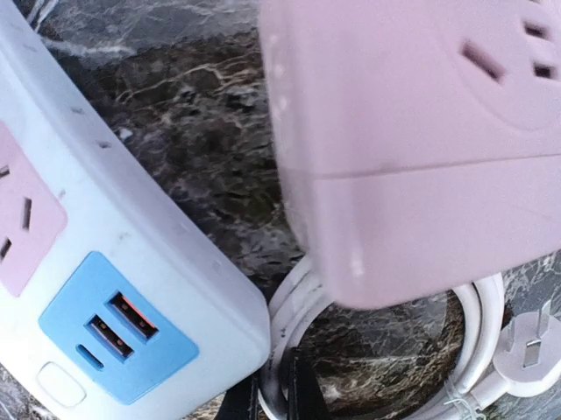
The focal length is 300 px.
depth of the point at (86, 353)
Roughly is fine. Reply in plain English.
The point at (86, 353) has a depth from the camera of 6 centimetres.
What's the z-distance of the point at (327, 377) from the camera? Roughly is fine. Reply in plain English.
The distance between the camera and the point at (327, 377) comes out to 10 centimetres.
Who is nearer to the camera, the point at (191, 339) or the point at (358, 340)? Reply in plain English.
Of the point at (358, 340) and the point at (191, 339), the one nearer the lens is the point at (191, 339).
